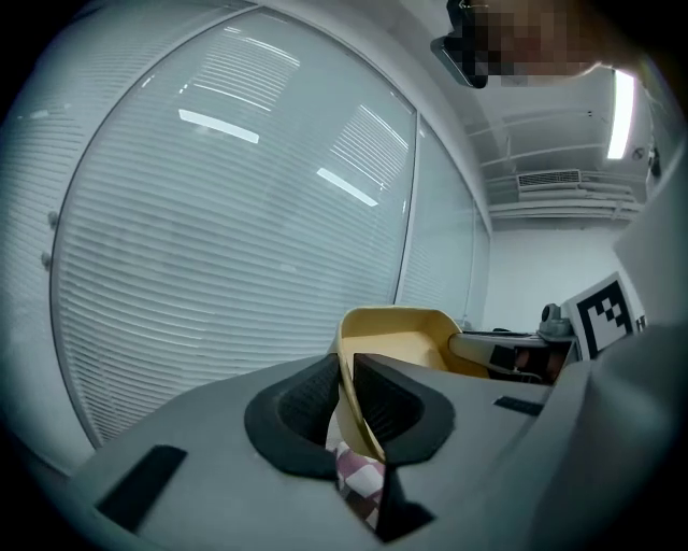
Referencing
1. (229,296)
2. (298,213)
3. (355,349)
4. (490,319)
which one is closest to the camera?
(355,349)

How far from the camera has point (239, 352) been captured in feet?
1.075

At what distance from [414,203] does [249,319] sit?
73.3 cm

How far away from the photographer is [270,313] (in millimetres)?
366

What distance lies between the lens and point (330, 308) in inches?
18.10

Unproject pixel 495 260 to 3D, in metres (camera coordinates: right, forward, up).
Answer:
(2.115, 1.831, 0.191)

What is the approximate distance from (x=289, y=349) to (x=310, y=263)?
0.786 feet

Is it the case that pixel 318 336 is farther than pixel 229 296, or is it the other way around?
pixel 318 336

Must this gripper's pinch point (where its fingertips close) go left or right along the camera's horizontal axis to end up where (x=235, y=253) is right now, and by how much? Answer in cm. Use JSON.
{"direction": "left", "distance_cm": 25.0}

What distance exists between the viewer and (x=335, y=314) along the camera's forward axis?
47.2cm

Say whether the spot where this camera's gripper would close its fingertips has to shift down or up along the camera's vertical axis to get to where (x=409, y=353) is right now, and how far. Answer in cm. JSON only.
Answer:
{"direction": "down", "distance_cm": 2.7}

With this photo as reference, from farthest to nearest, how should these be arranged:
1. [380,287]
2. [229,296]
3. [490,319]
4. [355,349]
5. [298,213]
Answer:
[490,319], [380,287], [298,213], [229,296], [355,349]

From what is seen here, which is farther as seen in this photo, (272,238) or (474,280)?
(474,280)

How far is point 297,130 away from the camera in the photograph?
348mm

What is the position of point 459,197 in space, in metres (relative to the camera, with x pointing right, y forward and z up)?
(0.856, 1.018, 0.586)

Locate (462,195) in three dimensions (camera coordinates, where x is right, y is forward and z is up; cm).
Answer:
(93.6, 106.8, 64.0)

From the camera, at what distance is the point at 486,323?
1.767m

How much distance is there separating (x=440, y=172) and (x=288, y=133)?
0.909 metres

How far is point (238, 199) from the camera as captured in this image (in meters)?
0.299

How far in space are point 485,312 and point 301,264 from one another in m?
2.526

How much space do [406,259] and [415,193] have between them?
1.029ft

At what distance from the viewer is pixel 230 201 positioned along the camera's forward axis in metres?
0.291

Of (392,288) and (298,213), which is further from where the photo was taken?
(392,288)

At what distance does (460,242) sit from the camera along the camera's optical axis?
1.026m

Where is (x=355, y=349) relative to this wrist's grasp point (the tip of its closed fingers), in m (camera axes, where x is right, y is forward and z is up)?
(0.000, 0.029, -0.015)

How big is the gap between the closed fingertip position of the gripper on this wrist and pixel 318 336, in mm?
369

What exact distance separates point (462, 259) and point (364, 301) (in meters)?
0.993
